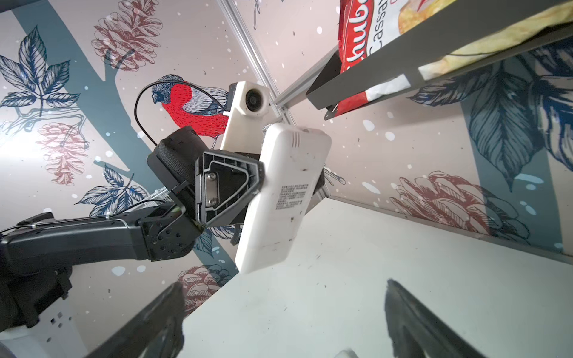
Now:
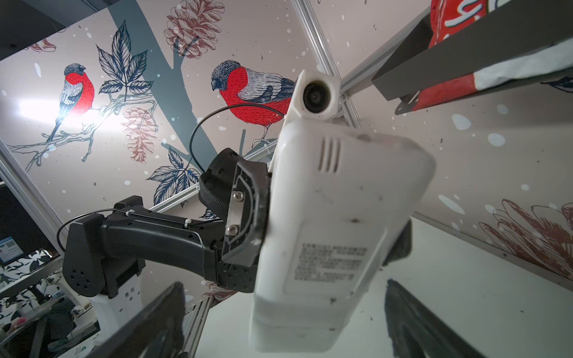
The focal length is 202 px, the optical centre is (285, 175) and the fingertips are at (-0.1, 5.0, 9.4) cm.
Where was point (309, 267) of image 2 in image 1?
[283, 200]
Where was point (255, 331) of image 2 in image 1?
[249, 255]
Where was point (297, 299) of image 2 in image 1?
[275, 222]
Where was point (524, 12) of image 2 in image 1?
[382, 58]
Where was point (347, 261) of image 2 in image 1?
[300, 193]
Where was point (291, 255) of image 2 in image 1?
[276, 194]
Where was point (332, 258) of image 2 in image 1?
[294, 192]
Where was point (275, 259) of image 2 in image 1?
[267, 199]
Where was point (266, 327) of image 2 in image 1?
[256, 248]
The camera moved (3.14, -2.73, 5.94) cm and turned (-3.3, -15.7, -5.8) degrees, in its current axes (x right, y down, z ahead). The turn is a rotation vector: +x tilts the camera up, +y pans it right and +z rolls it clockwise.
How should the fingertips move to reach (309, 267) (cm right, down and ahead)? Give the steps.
Match in image 1: (283, 200)
Lens distortion: small
Corrected for the turn = (283, 200) rotated by (3.3, 15.7, 5.8) degrees = (337, 191)
Shift in y = 191 - 267 = -76 px
Pixels from centre = 191 - 175 = 16 px
Depth = (focal length · move down - pixels from centre · move ahead) / shift = (202 · (-2.73) - 16 · 5.94) / (-76) = (-551.46 - 95.04) / (-76) = -646.5 / (-76) = 8.5 cm
Right of the camera ≈ 1.0 cm
Down from the camera ≈ 3.6 cm
Offset = (right, down, depth) - fingertips = (1.0, 3.6, 8.5) - (-0.1, 5.0, 9.4) = (1.1, -1.4, -0.9) cm
Would the fingertips close on that exact spot? maybe
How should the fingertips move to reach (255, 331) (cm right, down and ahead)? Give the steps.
Match in image 1: (249, 255)
Lens distortion: small
Corrected for the turn = (249, 255) rotated by (3.3, 15.7, 5.8) degrees = (298, 240)
Shift in y = 240 - 331 = -91 px
Pixels from centre = 240 - 175 = 65 px
Depth = (focal length · move down - pixels from centre · move ahead) / shift = (202 · (-2.73) - 65 · 5.94) / (-91) = (-551.46 - 386.1) / (-91) = -937.56 / (-91) = 10.3 cm
Right of the camera ≈ -1.6 cm
Down from the camera ≈ 7.4 cm
Offset = (right, down, depth) - fingertips = (-1.6, 7.4, 10.3) - (-0.1, 5.0, 9.4) = (-1.5, 2.4, 0.9) cm
Would the fingertips close on that exact spot? no
